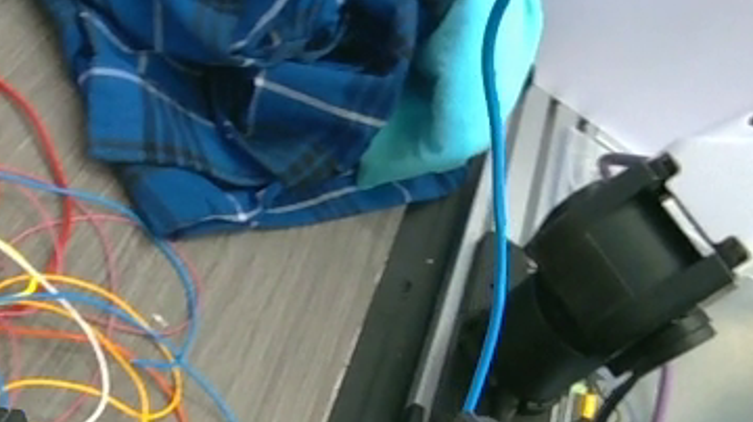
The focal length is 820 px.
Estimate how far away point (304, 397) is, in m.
0.413
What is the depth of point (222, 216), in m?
0.430
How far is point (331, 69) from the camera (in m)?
0.431
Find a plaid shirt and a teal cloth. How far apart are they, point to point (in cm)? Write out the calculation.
Plaid shirt: pixel (243, 13), depth ≈ 42.6 cm
Teal cloth: pixel (434, 132), depth ≈ 46.4 cm
Gap across the image ≈ 11.9 cm
Depth gap = 46.4 - 42.6 = 3.8 cm
Straight-line distance = √(gap across the image² + depth gap²) = √(11.9² + 3.8²) = 12.5 cm
